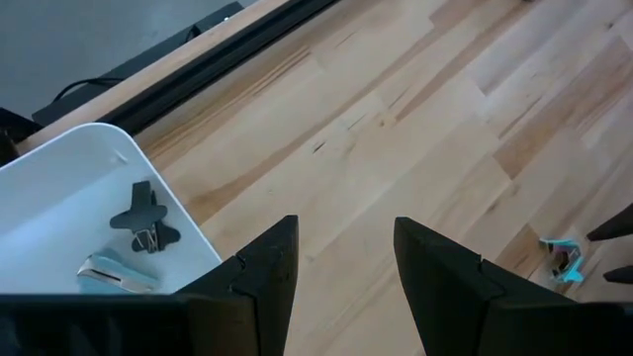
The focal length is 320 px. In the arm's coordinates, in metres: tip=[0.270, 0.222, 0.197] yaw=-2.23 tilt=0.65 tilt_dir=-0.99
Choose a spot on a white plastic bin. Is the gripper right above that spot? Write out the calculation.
White plastic bin: at (59, 212)
Where the gripper would land: (280, 256)
Gap right in the image ≈ -0.178 m
Gap up in the image ≈ 0.033 m
Image right, in the arm's axes = (cos(yaw), sin(yaw)) = (cos(-2.23), sin(-2.23)) = (-0.612, -0.790)
Image up, in the arm's axes = (-sin(yaw), cos(yaw)) = (0.790, -0.612)
Move = gap right × image right + gap up × image up = -0.178 × (-0.612, -0.790) + 0.033 × (0.790, -0.612) = (0.135, 0.120) m
Target = tip + move = (0.270, 0.222) + (0.135, 0.120) = (0.405, 0.342) m
Distance to move = √(0.135² + 0.120²) = 0.181 m
Lined up (within 0.02 m)? 0.181 ≥ 0.02, so no
